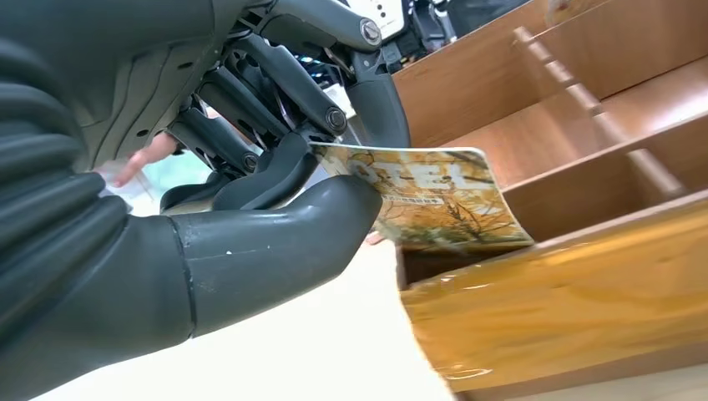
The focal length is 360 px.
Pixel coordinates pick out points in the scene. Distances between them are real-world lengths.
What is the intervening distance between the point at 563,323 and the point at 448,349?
0.134 ft

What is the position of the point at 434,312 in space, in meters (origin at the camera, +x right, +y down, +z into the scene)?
(0.028, 0.038, 0.127)

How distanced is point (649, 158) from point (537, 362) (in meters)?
0.084

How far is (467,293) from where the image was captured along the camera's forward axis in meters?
0.122

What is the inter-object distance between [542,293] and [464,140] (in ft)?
0.485

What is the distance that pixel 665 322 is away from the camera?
0.387 feet

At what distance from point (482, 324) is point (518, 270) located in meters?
0.025

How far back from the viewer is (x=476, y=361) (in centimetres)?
13.7

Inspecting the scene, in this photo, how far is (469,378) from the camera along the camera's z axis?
142 mm

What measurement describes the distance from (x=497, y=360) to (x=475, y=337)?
0.049 feet

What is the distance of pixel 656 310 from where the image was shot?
0.381 feet

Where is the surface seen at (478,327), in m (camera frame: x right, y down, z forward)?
(0.044, 0.044, 0.129)

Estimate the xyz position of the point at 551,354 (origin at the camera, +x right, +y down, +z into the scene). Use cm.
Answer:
(7.2, 5.6, 13.2)

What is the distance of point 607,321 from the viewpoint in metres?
0.121

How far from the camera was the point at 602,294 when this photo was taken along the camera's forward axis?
0.116m

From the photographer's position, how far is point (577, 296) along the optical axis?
0.386 ft

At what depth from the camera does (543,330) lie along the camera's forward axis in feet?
0.413

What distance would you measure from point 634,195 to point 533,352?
0.071 m
